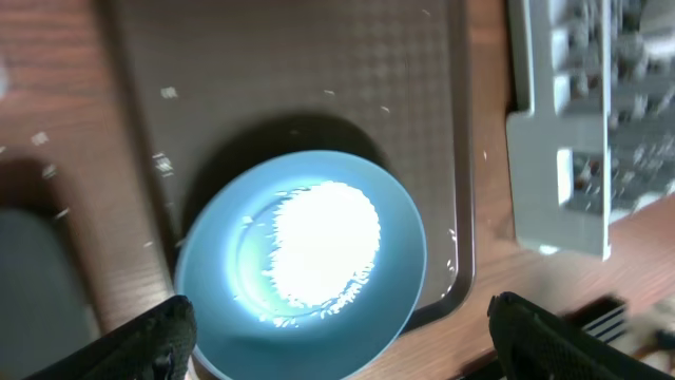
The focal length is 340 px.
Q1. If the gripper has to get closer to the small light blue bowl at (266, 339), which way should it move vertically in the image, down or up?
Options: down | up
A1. down

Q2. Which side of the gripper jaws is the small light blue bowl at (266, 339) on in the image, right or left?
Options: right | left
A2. left

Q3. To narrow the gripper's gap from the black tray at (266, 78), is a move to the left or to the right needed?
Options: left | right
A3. left

